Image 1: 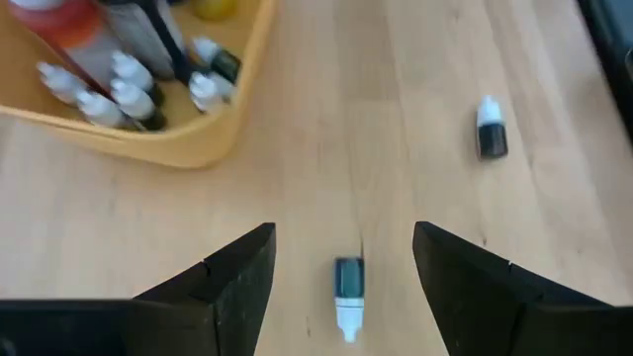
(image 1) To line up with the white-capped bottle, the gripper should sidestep left.
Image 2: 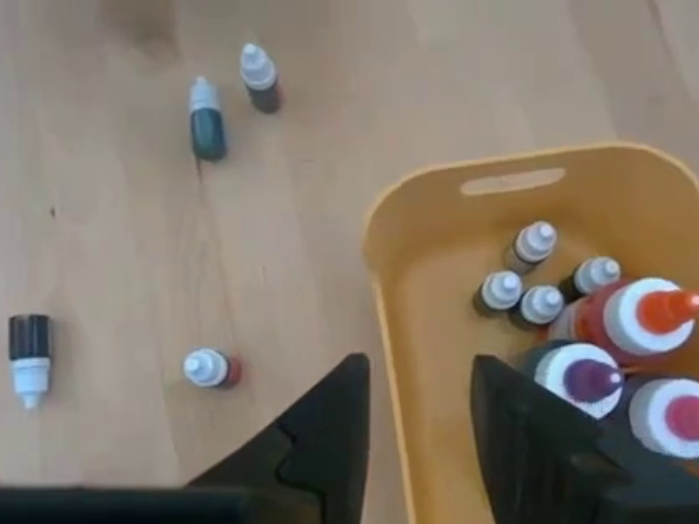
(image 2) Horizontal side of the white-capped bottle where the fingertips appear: left
